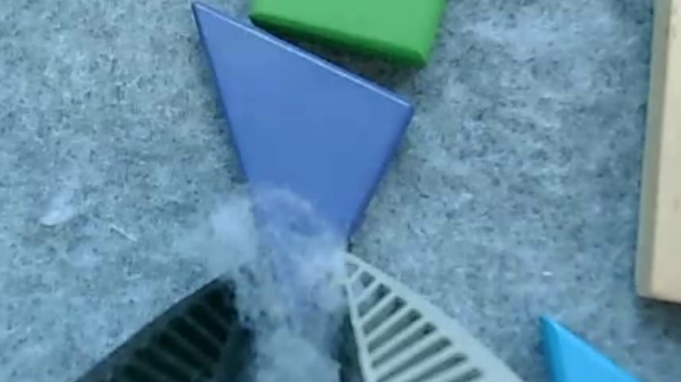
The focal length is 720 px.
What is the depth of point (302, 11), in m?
0.132
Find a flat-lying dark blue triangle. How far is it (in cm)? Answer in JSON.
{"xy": [317, 131], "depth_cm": 13.0}
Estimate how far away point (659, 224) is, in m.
0.123
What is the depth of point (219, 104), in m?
0.141
